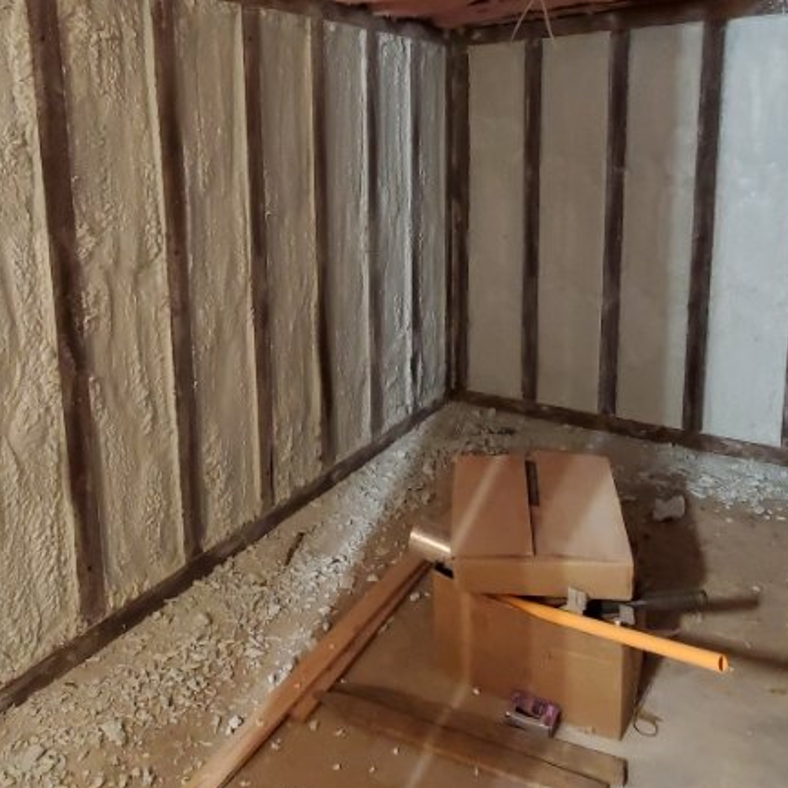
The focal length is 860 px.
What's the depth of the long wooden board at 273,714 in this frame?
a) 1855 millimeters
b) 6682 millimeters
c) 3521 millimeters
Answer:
a)
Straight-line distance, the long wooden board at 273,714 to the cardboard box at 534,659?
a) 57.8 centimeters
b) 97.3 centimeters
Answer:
a)
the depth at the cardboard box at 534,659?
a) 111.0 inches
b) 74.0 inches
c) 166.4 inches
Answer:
b)
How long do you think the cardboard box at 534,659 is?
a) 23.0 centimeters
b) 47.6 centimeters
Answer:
b)
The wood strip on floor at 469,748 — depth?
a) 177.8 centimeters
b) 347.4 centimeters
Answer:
a)
